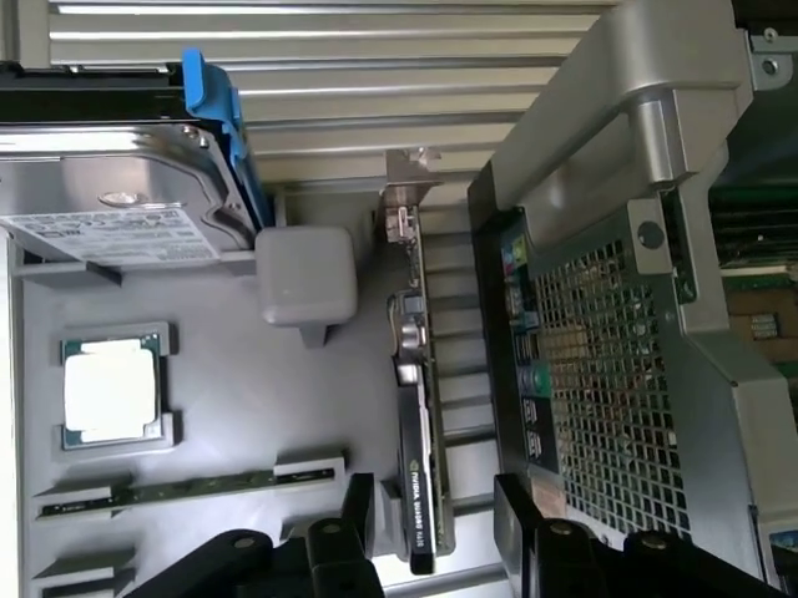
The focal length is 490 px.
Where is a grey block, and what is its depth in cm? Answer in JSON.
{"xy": [306, 278], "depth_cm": 14.2}
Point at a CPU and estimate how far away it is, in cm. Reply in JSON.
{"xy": [114, 390], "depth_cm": 24.6}
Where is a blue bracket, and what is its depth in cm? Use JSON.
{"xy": [210, 92], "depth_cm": 13.3}
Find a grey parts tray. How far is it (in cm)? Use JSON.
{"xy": [213, 318], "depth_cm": 27.1}
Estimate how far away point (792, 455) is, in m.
0.130
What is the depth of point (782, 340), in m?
0.303
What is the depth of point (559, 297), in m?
0.225
